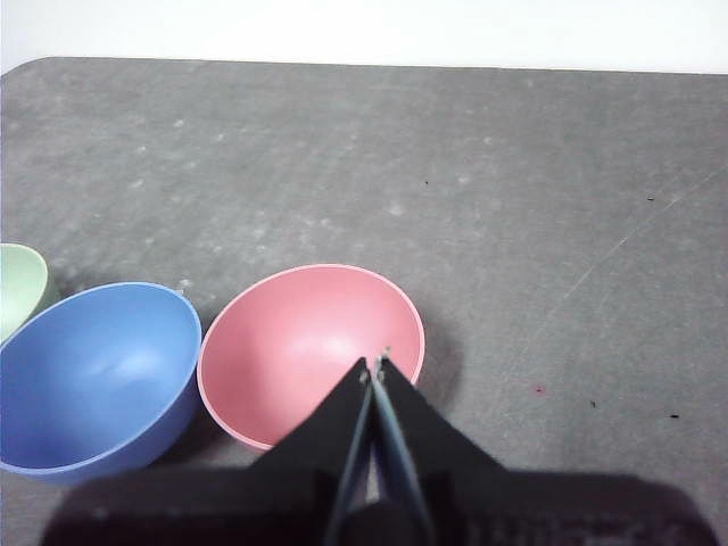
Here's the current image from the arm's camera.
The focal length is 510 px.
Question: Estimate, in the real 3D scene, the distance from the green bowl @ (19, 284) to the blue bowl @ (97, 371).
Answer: About 0.128 meters apart.

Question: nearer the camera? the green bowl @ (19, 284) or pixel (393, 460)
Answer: Looks like pixel (393, 460).

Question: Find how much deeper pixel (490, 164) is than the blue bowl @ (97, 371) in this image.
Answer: Just about 0.174 meters.

